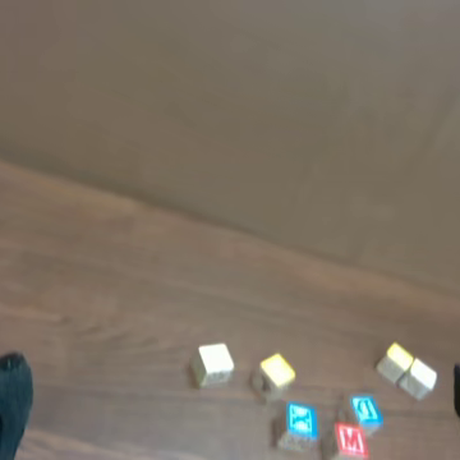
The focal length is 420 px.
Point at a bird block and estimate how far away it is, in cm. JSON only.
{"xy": [212, 364], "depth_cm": 41.6}
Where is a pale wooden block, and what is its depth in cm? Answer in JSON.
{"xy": [417, 382], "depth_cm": 50.6}
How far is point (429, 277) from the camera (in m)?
0.738
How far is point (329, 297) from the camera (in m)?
0.619
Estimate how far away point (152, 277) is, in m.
0.525
